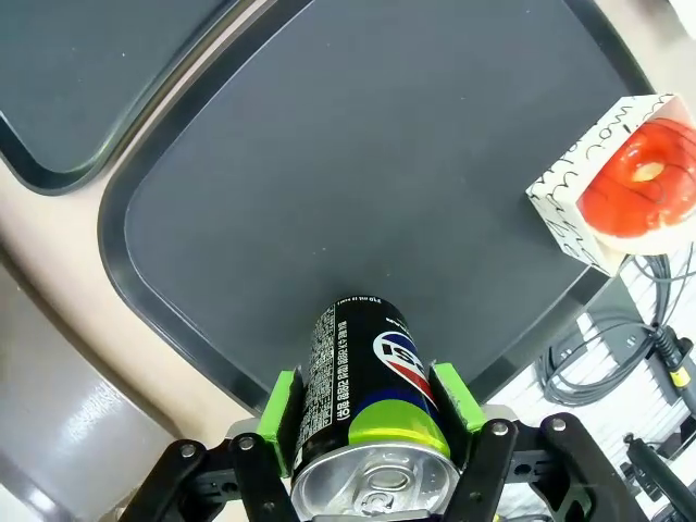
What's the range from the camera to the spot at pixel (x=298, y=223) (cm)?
21.6cm

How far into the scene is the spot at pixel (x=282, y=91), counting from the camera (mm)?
193mm

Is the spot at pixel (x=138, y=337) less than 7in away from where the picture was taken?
no

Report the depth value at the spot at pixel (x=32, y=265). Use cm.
21.3cm

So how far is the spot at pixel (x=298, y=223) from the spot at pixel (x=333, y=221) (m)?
0.020m

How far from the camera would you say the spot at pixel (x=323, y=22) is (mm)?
182mm

